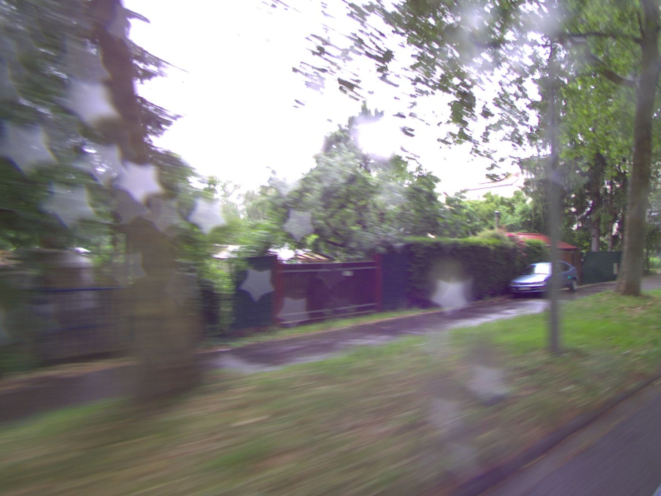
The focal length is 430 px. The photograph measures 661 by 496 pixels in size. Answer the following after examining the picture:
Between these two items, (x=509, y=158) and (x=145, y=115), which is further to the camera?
(x=509, y=158)

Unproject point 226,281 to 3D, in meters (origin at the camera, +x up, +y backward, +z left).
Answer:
(-0.78, -10.39, 2.46)

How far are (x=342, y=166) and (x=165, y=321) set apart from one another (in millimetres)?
8478

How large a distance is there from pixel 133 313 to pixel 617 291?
11.9 meters

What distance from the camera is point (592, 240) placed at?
29309mm

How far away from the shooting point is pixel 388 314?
13.0 m

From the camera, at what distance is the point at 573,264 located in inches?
741

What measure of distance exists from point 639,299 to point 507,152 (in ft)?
19.0

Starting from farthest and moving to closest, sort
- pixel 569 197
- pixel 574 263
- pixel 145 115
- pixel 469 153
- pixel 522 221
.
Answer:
pixel 522 221 > pixel 569 197 > pixel 574 263 > pixel 469 153 > pixel 145 115

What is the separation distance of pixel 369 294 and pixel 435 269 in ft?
9.75

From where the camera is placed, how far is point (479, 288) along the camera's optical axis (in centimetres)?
1731

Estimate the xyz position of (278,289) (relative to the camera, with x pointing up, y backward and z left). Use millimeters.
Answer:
(-1095, -11958, 1436)

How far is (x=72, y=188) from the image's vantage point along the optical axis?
35.5 feet

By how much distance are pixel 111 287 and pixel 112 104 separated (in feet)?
22.0

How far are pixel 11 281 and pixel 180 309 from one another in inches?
123

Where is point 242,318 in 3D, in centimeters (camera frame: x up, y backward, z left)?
(-174, -1124, 225)

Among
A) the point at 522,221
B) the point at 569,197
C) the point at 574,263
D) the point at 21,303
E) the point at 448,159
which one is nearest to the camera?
the point at 448,159

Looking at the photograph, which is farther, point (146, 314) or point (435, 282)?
point (435, 282)

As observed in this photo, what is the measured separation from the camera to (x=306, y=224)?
1719cm

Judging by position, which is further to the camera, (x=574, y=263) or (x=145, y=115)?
(x=574, y=263)

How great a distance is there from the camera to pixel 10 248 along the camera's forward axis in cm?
762

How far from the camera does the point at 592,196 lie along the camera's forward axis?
2609 centimetres

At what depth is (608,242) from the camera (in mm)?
29694
